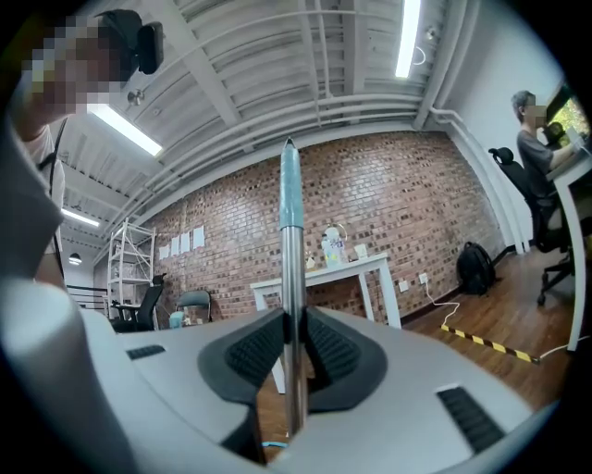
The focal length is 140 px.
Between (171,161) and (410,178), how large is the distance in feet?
12.159

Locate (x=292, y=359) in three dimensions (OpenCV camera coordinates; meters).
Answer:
(-0.001, 0.104, 0.093)

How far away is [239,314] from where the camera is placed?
52.56 inches

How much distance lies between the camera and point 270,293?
30.25 inches

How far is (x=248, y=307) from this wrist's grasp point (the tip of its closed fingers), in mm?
1507

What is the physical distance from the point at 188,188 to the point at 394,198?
3096 millimetres

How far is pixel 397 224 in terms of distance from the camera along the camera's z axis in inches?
49.66

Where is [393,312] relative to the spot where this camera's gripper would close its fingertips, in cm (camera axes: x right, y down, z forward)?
(55.8, 38.2, 51.4)

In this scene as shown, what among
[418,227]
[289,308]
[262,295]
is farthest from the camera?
[418,227]

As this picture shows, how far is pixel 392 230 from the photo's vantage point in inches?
49.56

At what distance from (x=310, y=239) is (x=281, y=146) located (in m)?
1.437

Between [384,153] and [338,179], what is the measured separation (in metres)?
0.802

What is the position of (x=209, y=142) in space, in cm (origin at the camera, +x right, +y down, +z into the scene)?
(-112.0, -121.5, 148.0)

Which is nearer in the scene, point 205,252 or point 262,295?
point 262,295

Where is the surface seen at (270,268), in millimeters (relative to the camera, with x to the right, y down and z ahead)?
(-246, 359, 1407)

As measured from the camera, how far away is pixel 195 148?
1.494 metres

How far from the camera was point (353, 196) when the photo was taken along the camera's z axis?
4.702ft

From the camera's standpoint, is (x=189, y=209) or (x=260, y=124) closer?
(x=260, y=124)

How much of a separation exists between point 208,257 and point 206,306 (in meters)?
0.604

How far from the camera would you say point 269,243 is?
148.3 centimetres

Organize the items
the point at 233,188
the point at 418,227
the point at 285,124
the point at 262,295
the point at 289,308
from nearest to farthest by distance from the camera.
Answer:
the point at 289,308 → the point at 262,295 → the point at 418,227 → the point at 285,124 → the point at 233,188

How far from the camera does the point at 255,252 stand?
1487 mm

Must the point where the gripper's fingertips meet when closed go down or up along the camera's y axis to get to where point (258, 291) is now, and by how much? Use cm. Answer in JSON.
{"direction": "down", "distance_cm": 28.4}

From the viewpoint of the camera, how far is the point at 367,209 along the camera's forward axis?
1366mm

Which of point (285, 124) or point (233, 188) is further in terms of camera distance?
point (233, 188)

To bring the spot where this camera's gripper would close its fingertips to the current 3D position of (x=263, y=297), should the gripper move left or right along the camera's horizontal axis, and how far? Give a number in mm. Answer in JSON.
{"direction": "left", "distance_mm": 177}

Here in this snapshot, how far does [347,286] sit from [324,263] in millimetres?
310
